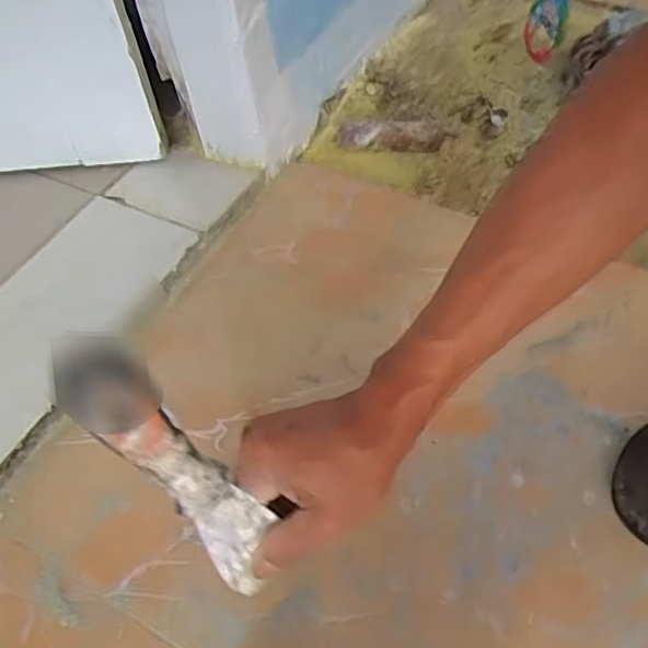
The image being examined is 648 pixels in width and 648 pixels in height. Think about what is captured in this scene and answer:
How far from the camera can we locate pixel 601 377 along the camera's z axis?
1.500ft

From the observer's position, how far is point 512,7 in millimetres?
775

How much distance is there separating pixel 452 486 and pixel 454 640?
9.2cm

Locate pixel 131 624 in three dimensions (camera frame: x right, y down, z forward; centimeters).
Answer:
(-11.4, 17.8, 37.5)

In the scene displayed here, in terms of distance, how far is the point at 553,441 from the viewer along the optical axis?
425mm

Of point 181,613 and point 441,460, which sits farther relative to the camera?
point 441,460

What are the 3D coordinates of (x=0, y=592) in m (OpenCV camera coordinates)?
(-0.199, 0.165, 0.390)

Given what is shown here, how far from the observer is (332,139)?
2.171ft

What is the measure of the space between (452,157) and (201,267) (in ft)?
0.947

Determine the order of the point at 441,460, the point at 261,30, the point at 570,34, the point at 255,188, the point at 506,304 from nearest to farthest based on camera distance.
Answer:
the point at 506,304 → the point at 441,460 → the point at 261,30 → the point at 255,188 → the point at 570,34

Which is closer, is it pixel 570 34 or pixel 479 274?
pixel 479 274

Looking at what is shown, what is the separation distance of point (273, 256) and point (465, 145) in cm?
25.6

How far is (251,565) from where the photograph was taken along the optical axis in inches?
14.35

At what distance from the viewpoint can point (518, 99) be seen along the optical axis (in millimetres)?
691

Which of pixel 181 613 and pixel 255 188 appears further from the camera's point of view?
pixel 255 188

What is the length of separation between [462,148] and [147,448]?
49.1 cm

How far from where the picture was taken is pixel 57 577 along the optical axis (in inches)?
15.52

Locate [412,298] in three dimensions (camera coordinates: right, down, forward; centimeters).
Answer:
(7.1, -2.1, 51.0)

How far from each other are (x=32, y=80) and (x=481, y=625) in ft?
1.827

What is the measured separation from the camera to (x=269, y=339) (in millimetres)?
496

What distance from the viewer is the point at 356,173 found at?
61.6cm

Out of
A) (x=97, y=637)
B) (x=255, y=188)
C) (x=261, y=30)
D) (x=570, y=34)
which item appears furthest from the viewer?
(x=570, y=34)

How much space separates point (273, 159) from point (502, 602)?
1.390 feet
